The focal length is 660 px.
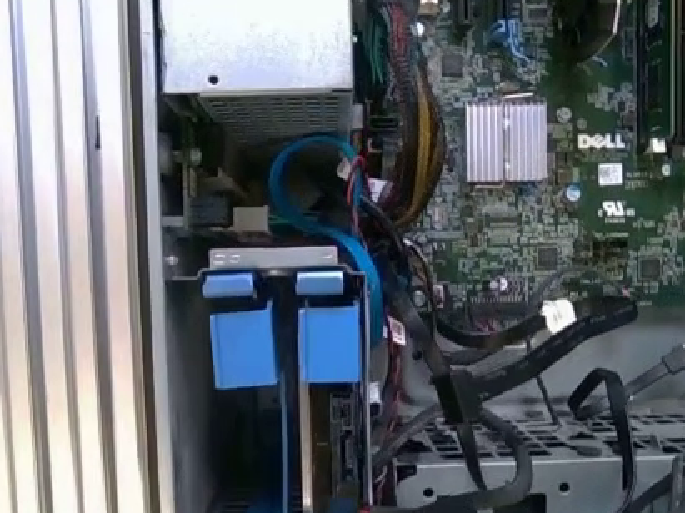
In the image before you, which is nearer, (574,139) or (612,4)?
(612,4)

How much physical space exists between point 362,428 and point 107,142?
0.804 ft

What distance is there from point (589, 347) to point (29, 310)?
32.6 centimetres

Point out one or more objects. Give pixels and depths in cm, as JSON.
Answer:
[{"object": "disk", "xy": [349, 470], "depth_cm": 23.1}, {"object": "blue clips", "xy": [330, 345], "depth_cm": 22.8}]

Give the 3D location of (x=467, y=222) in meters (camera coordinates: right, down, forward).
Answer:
(0.068, -0.018, 0.363)

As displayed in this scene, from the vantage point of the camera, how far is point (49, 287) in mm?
384

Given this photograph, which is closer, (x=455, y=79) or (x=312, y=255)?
(x=312, y=255)

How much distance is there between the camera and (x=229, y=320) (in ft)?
0.746

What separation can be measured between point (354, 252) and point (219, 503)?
0.443 feet

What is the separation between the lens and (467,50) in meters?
0.366

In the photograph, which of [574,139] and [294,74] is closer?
[294,74]

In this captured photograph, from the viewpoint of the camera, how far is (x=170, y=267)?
0.733 feet

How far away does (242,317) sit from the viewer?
0.746 ft

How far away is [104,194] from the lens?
38.7 cm

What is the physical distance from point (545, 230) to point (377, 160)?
101 mm

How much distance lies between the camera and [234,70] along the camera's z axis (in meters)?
0.221

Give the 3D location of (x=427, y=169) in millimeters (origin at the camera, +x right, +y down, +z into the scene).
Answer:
(37, -38, 291)

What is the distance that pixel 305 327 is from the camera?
8.94 inches
